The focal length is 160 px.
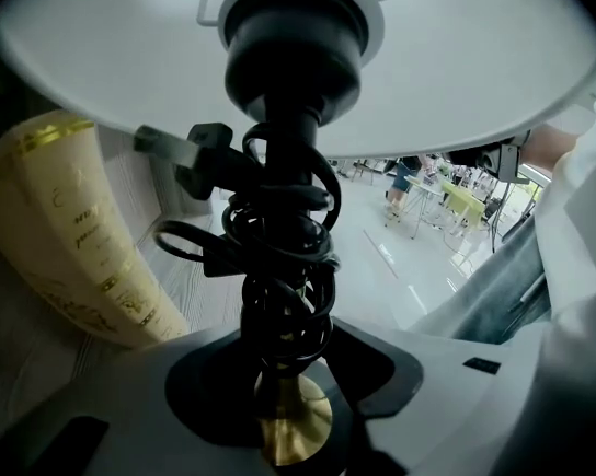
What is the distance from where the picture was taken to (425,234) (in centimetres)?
233.6

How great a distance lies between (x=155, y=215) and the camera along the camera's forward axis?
319 millimetres

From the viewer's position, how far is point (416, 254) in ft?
6.182

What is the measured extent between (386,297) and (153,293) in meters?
1.580

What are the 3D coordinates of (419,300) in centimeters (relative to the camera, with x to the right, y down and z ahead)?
(116.1, 58.6, 134.0)

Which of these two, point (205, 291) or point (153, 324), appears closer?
point (153, 324)

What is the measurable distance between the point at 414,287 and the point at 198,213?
1.878 m

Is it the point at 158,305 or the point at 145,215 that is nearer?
the point at 158,305

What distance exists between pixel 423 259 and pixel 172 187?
243.7 cm

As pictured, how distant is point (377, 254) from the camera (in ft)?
5.696

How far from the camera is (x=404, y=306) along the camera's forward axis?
49.81 inches

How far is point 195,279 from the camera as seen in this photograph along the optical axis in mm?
257

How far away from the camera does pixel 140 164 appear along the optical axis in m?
0.246

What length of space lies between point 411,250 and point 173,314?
2.411 metres

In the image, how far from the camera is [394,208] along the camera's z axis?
2.702m

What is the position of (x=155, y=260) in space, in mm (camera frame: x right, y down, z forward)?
(-281, 44, 261)

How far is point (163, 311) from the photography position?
0.118 meters

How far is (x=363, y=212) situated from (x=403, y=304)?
4.923 ft

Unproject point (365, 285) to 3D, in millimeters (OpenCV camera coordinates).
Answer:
(595, 412, 1379)

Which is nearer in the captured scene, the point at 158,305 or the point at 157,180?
the point at 158,305

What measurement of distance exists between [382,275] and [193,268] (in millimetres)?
1636
